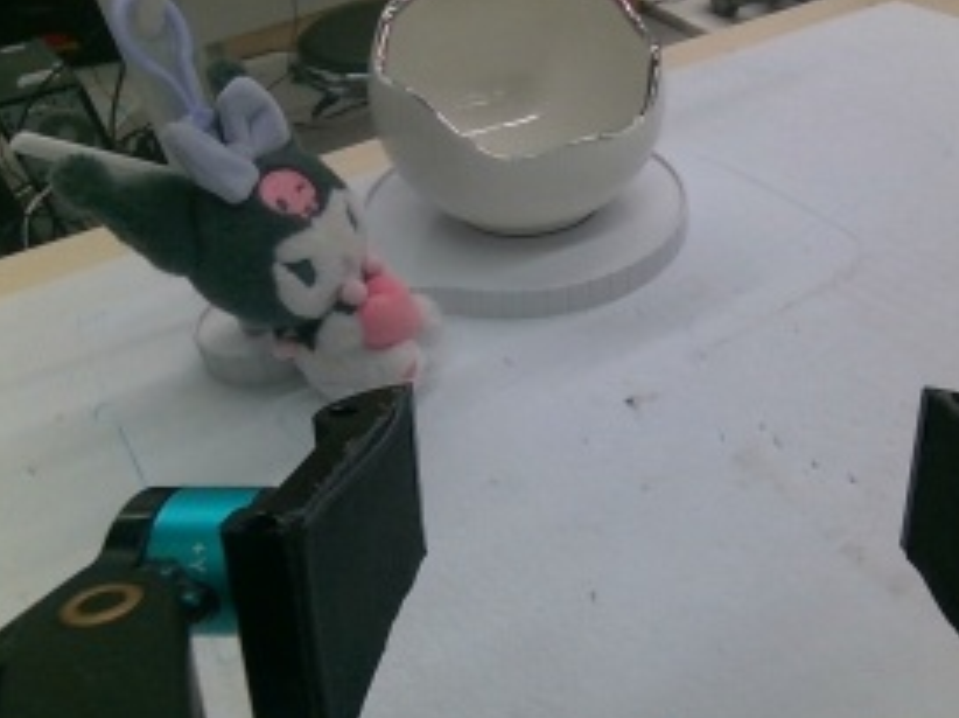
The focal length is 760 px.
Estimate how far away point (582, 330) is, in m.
0.336
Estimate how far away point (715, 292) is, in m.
0.355
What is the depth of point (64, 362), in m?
0.331
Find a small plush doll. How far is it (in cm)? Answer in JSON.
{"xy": [243, 222], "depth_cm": 24.2}
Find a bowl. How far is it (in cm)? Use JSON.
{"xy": [516, 68], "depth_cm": 39.4}
